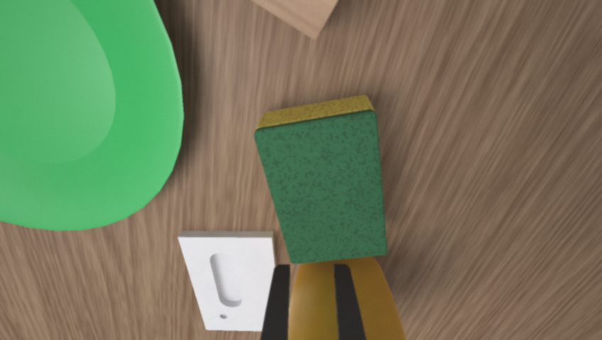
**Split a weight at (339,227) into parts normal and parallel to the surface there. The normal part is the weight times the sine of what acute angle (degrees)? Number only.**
90

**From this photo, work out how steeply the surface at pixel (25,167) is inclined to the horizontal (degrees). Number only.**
18

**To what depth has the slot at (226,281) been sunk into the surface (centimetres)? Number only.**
0.7

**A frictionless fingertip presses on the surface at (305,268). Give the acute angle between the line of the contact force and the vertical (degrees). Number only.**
82

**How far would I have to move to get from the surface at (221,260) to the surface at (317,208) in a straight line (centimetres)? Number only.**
12.8

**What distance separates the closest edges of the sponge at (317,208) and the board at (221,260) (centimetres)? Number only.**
1.7

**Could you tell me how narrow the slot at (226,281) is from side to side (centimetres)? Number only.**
2.3

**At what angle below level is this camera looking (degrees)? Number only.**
60

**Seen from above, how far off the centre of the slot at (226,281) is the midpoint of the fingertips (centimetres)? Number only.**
15.8

